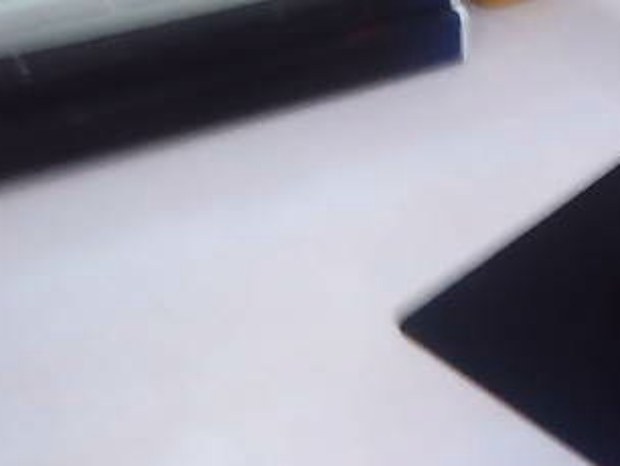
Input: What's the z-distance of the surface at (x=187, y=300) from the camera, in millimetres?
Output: 375mm
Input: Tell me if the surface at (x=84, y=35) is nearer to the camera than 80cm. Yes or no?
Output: yes
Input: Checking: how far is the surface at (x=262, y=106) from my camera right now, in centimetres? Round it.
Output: 48cm
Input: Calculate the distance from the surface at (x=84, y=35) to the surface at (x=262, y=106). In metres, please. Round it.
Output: 0.09m
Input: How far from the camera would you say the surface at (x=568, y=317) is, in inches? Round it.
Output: 14in
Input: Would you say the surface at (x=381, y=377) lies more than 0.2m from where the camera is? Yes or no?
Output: yes
